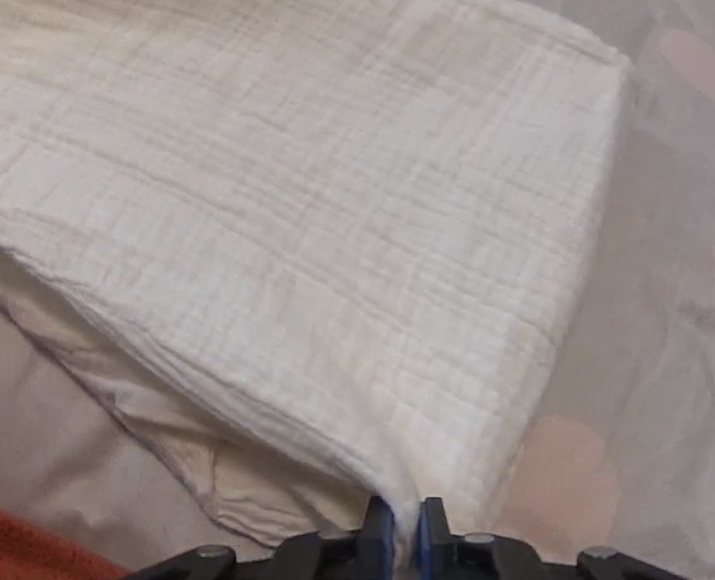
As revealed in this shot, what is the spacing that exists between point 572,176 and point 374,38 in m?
0.116

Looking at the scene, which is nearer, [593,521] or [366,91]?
[593,521]

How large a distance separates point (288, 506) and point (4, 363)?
13.8 centimetres

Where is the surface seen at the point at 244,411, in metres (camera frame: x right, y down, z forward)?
(-0.032, 0.034, 0.153)

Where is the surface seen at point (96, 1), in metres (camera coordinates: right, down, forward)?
(-0.138, -0.156, 0.242)

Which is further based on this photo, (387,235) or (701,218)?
(701,218)

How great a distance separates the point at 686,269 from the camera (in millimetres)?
253

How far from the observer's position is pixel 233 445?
0.594ft

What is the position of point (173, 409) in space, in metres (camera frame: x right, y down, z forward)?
(-0.066, 0.041, 0.188)

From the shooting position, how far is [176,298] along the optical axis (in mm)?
183

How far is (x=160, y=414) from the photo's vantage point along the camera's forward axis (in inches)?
7.41

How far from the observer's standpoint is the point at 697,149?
0.290m

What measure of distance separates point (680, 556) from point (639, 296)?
125 mm

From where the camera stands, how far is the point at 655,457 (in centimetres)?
21.3

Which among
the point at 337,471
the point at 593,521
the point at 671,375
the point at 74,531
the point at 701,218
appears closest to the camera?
the point at 337,471

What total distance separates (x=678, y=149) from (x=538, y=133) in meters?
0.118

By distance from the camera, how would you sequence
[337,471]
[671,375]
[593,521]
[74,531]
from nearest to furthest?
1. [337,471]
2. [74,531]
3. [593,521]
4. [671,375]

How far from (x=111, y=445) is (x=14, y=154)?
5.32 inches

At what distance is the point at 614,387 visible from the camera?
0.732ft

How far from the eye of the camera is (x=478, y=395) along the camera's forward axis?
175 mm

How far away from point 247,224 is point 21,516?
0.483 feet

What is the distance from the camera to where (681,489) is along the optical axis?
209 mm

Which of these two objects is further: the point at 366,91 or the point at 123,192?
the point at 366,91
